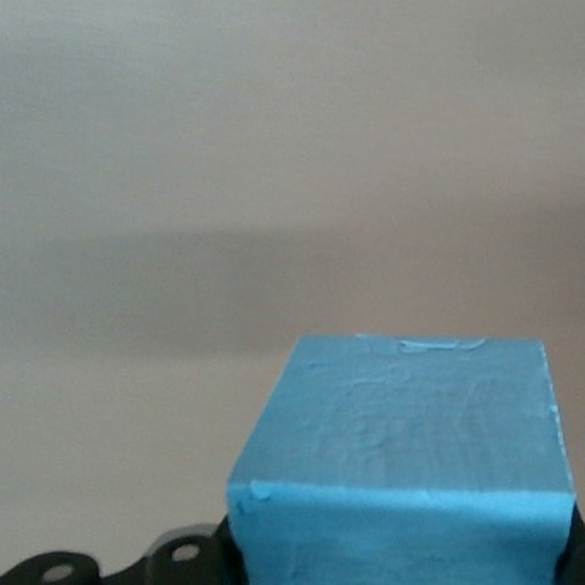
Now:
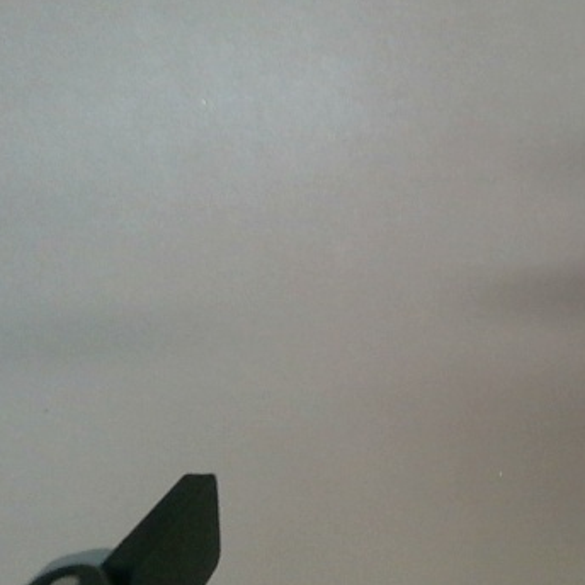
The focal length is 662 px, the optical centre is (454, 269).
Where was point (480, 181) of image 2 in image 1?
[101, 95]
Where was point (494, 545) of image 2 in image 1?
hidden
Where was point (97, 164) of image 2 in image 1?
out of view
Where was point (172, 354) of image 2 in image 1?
out of view
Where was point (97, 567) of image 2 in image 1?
on the gripper
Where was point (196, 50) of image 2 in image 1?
out of view
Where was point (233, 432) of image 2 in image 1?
out of view
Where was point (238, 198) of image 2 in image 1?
out of view
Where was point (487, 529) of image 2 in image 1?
hidden
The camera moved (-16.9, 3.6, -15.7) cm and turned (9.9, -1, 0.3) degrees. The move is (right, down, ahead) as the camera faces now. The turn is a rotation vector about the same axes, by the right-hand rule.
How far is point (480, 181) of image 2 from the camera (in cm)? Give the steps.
In image 1: (101, 95)
Lens distortion: small
Without the rotation = (101, 95) rotated by (-9.9, 1, -0.3) degrees = (125, 216)
Shift in x = 125 - 480 = -355 px
Pixels from centre = 125 - 454 = -329 px
Depth = (focal length × move right - pixels from centre × move ahead) / shift = (662 × (-16.9) - (-329) × (-15.7)) / (-355) = (-11187.8 - 5165.3) / (-355) = -16353.1 / (-355) = 46.1 cm
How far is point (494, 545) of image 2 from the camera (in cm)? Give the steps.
In image 1: hidden, so can't triangulate
Depth by eye ≈ 51.4 cm
